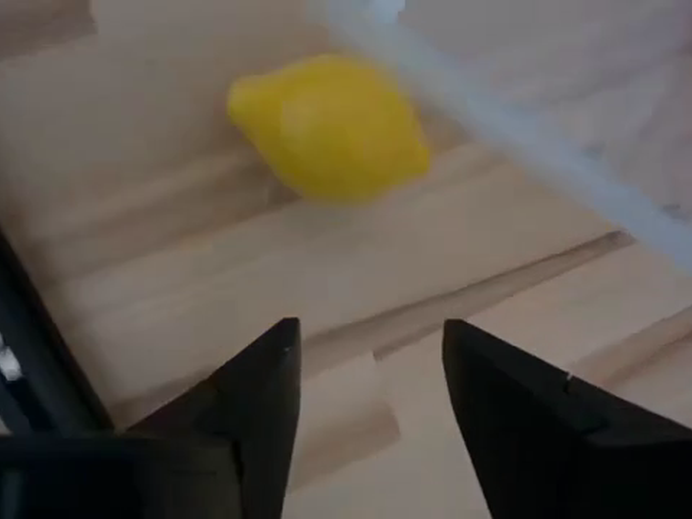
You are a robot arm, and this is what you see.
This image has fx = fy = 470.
need width of the small round yellow plastic fruit
A rough figure will do.
=> 45 mm
What's the z-distance of the small round yellow plastic fruit from the camera? A rough figure will do.
=> 130 mm
